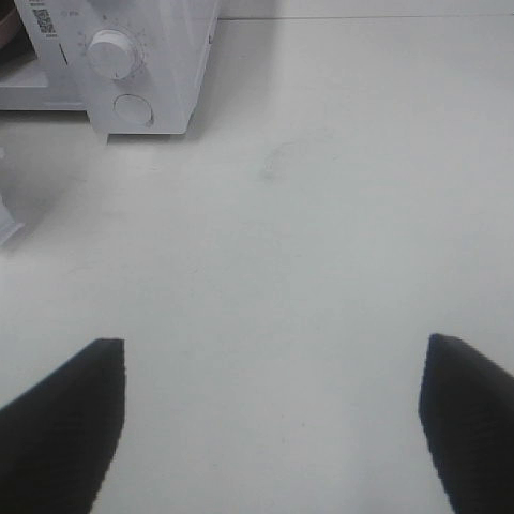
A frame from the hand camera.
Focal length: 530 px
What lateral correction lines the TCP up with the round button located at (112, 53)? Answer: It comes to 12.1 centimeters left.
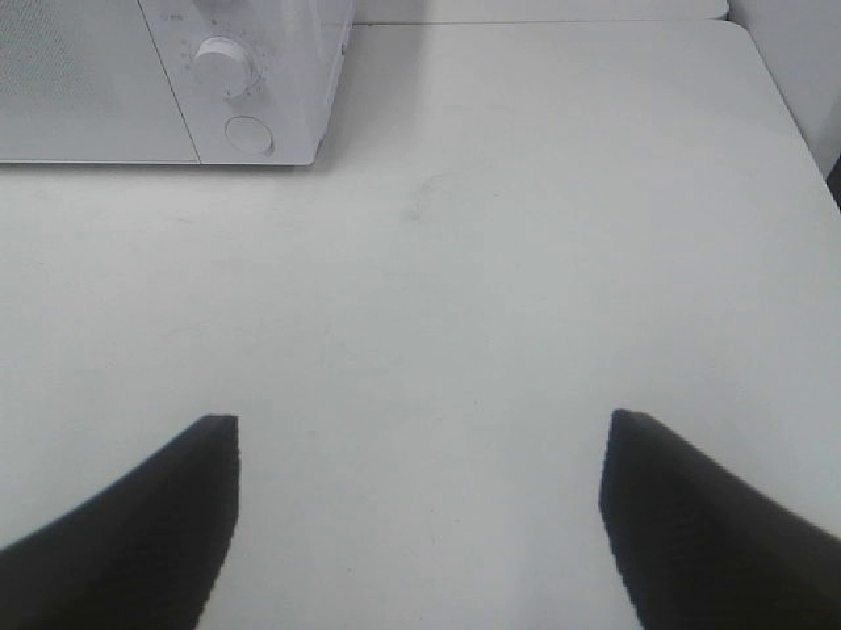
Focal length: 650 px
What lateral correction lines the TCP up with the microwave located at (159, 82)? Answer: It comes to 17.4 centimeters left.
